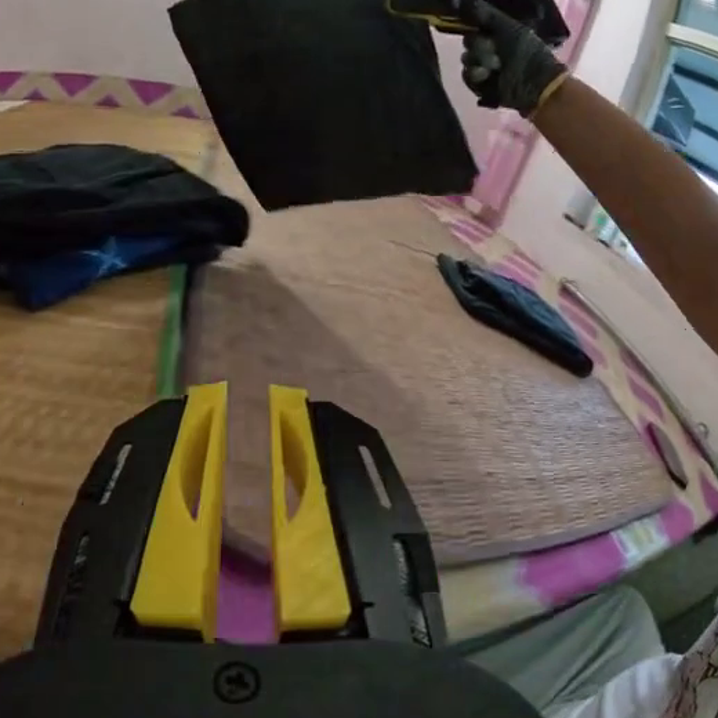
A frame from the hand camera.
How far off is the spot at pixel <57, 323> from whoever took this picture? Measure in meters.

0.322

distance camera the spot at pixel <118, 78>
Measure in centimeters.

148.8

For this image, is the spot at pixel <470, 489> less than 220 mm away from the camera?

no

